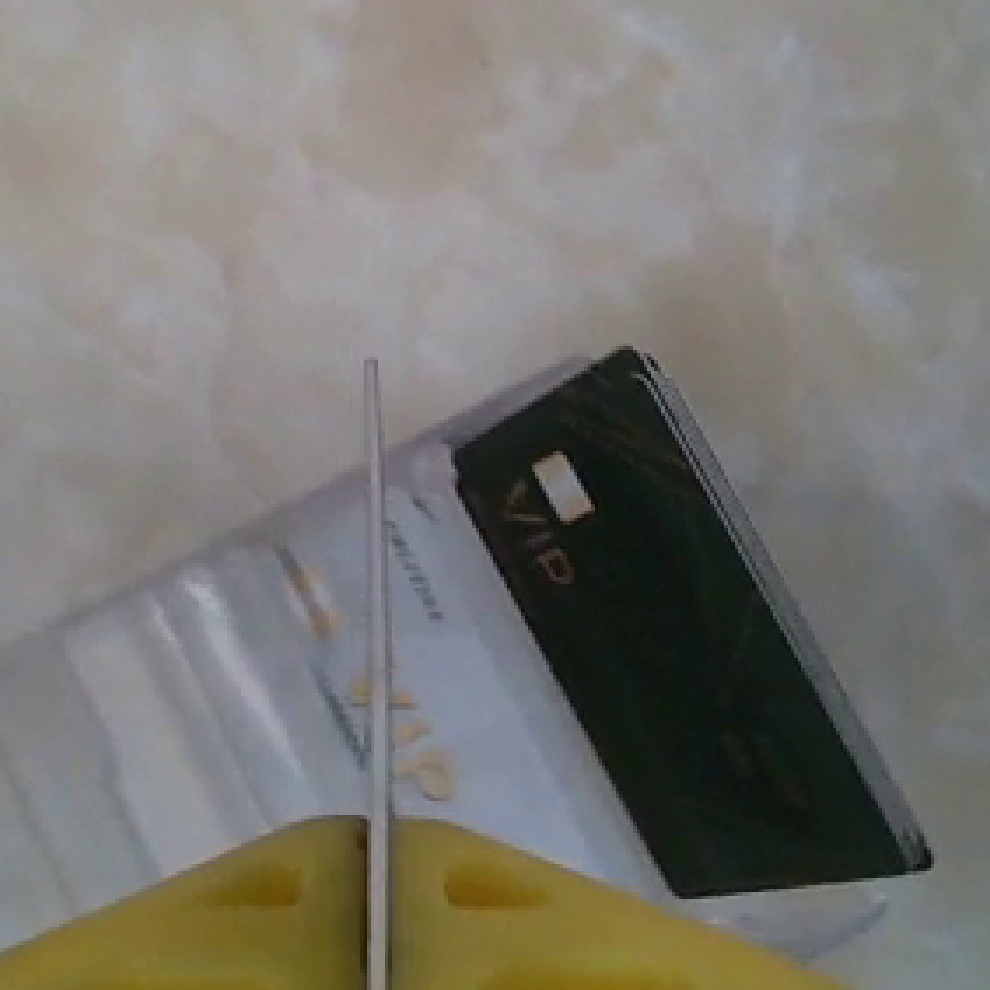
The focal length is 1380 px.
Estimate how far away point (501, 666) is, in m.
0.220
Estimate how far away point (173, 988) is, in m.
0.070
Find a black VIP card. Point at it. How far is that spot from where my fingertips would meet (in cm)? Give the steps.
Where the fingertips would meet: pixel (363, 895), depth ≈ 9.3 cm
Black VIP card: pixel (729, 743), depth ≈ 21.9 cm
Forward = object depth - fingertip depth = 21.9 - 9.3 = 12.6 cm
Right of the fingertips ≈ 5.9 cm
Down from the fingertips ≈ 2.3 cm
Distance = √(forward² + right² + down²) = √(12.6² + 5.9² + 2.3²) = 14.1 cm
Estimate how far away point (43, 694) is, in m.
0.262
